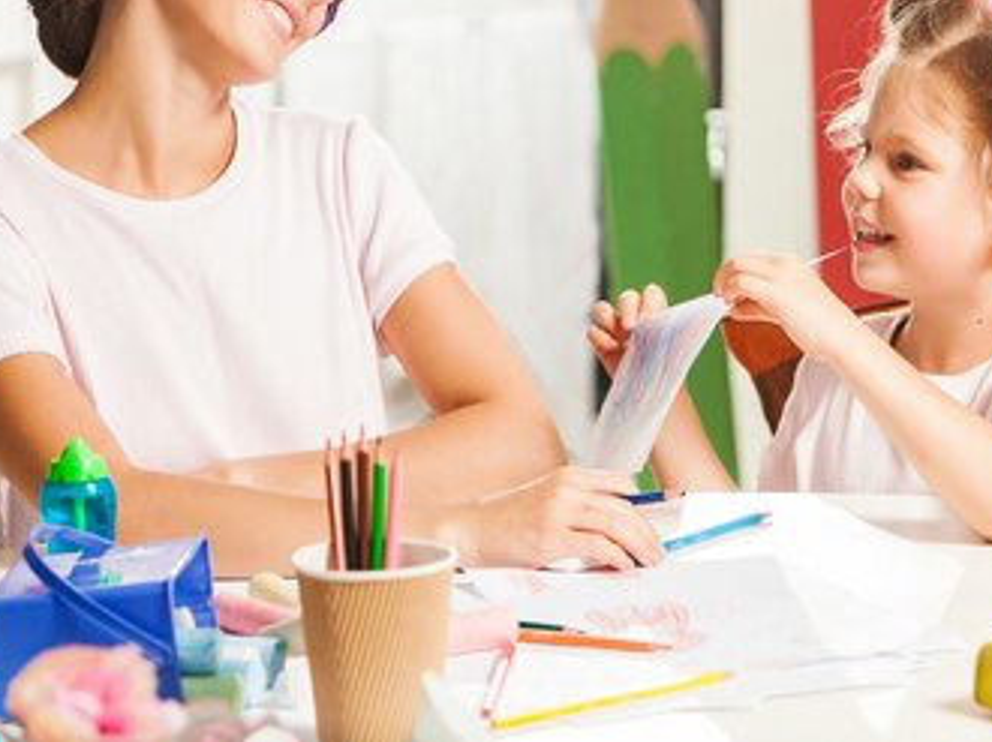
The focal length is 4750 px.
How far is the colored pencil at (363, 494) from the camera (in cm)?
267.0
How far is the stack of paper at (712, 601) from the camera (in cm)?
291.1
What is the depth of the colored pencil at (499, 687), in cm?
279.0
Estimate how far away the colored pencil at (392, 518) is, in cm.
268.3
